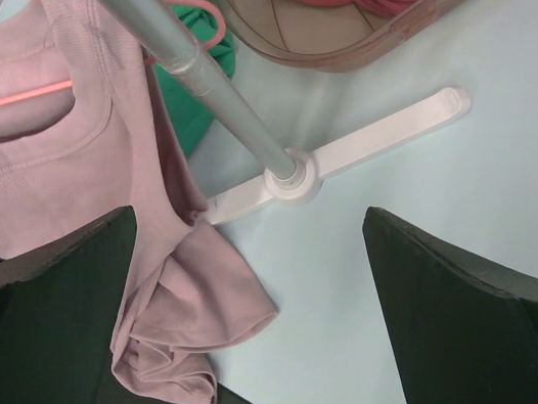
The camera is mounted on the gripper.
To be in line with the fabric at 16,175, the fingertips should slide 17.3 cm to the left.
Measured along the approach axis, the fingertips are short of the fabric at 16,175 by 9.8 cm.
